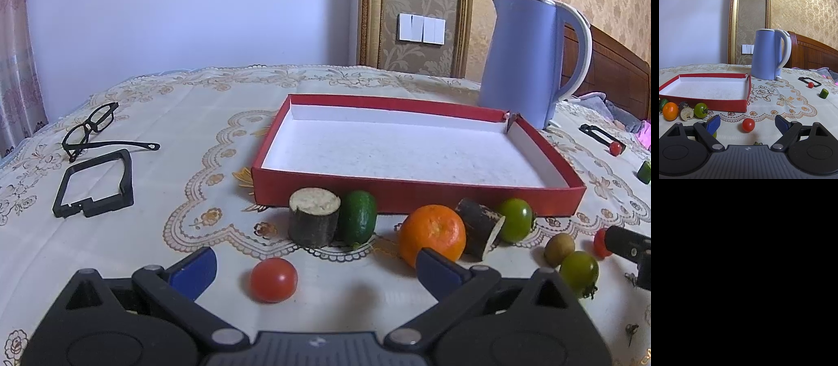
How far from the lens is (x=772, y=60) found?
42.4cm

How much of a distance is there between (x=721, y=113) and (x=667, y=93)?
24.1 cm

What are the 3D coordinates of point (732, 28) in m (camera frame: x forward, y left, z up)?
(0.804, 0.138, 0.549)

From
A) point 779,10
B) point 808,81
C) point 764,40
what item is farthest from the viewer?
point 779,10

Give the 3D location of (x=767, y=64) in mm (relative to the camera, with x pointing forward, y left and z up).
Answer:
(432, -80, 108)

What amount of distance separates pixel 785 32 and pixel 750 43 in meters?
0.61

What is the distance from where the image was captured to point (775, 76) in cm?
45.6

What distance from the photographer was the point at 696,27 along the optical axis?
79.8 centimetres

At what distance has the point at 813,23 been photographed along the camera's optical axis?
3.240 feet

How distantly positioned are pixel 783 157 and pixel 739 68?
1.992 ft

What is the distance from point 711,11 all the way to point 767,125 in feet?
3.60

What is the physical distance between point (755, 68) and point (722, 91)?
207 millimetres

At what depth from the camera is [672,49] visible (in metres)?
0.80

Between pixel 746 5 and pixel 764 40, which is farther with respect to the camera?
pixel 746 5

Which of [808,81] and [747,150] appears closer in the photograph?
[747,150]

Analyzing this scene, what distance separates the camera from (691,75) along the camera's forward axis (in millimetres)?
389

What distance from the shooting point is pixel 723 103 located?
0.22 metres

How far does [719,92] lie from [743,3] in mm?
932

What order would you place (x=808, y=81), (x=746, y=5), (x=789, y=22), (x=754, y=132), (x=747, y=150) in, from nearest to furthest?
1. (x=747, y=150)
2. (x=754, y=132)
3. (x=808, y=81)
4. (x=746, y=5)
5. (x=789, y=22)

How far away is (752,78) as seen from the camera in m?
0.47

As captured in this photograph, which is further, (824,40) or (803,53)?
(824,40)

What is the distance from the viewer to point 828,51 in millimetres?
1123

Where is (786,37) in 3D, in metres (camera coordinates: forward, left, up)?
(0.349, -0.150, 0.203)
